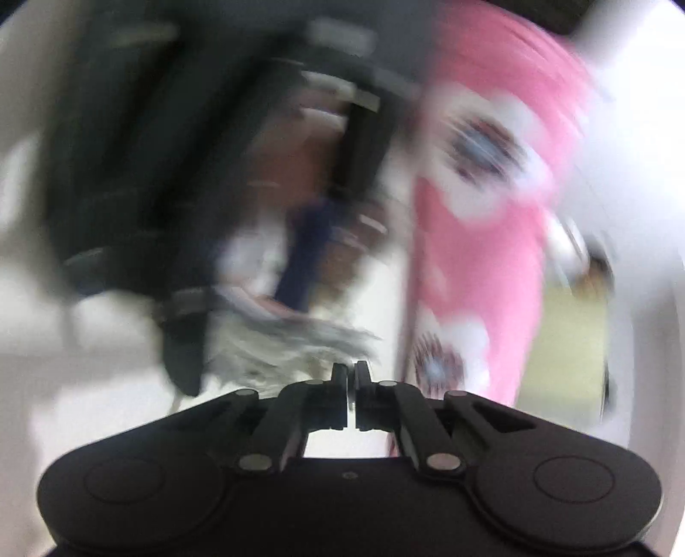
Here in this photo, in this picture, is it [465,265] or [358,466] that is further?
[465,265]

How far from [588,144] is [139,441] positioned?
7.194ft

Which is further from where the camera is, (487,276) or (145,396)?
(487,276)

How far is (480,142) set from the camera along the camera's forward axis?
479 mm

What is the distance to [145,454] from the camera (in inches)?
1.98

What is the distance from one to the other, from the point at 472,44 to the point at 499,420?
65.0cm

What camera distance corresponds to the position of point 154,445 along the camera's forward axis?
5.4cm

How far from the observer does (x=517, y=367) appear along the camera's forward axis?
2.173 ft

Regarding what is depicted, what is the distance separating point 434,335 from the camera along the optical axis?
597 mm

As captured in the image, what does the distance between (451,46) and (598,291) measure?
7.774ft

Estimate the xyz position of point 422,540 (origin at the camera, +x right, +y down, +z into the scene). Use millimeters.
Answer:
(11, 38, 37)

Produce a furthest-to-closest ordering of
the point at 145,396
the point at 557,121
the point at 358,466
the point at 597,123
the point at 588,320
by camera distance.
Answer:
1. the point at 588,320
2. the point at 597,123
3. the point at 557,121
4. the point at 145,396
5. the point at 358,466

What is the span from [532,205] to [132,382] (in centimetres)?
62.5

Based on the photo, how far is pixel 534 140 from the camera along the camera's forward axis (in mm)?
468

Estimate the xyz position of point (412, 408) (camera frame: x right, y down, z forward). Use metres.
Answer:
(0.017, 0.031, 0.082)

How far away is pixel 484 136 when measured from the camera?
0.473 meters

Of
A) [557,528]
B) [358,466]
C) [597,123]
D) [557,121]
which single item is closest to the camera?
[557,528]

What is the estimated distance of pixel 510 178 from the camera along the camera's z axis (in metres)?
0.481

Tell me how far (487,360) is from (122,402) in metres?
0.623

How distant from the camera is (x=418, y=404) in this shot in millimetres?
85

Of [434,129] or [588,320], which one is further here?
[588,320]

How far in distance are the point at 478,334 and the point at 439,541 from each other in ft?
1.907

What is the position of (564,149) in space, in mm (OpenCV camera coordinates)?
(477, -322, 531)
